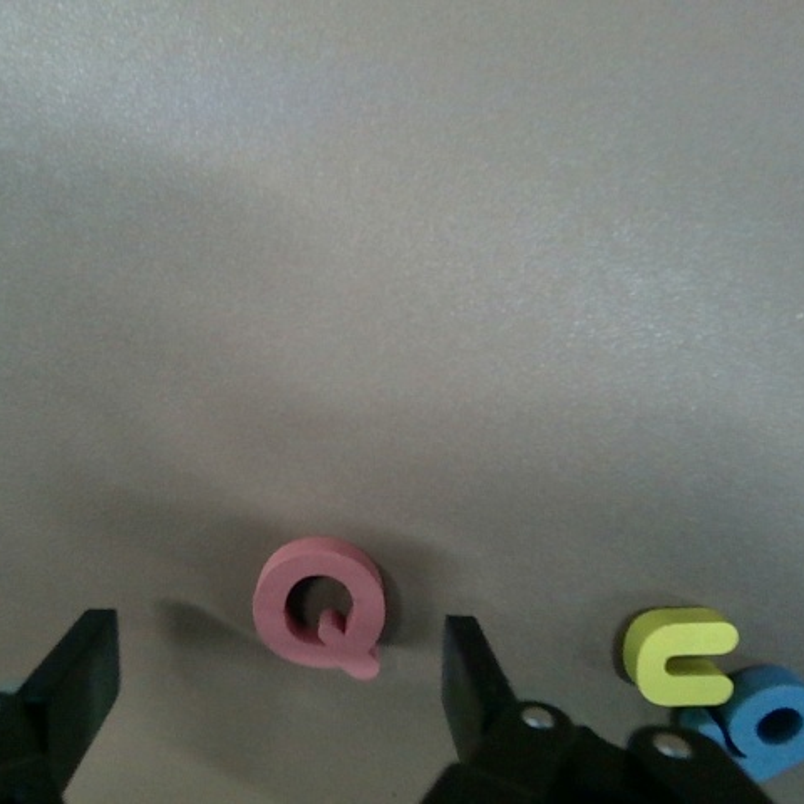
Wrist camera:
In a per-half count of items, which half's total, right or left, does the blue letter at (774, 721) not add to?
left
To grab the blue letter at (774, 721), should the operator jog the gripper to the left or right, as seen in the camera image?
right
